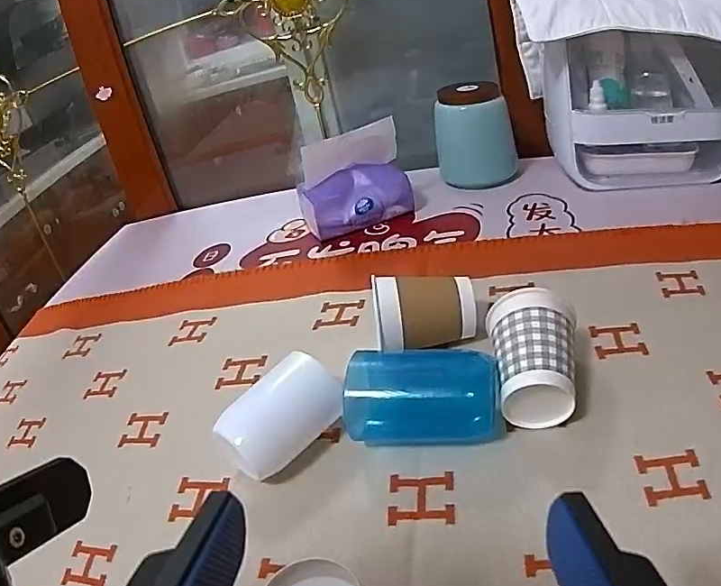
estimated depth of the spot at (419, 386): 372 mm
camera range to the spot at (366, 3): 766 mm
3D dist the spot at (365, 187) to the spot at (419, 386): 388 mm
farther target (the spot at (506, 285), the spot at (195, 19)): the spot at (195, 19)
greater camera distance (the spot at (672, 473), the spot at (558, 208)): the spot at (558, 208)
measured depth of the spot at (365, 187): 702 mm
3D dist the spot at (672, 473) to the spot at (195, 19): 889 mm
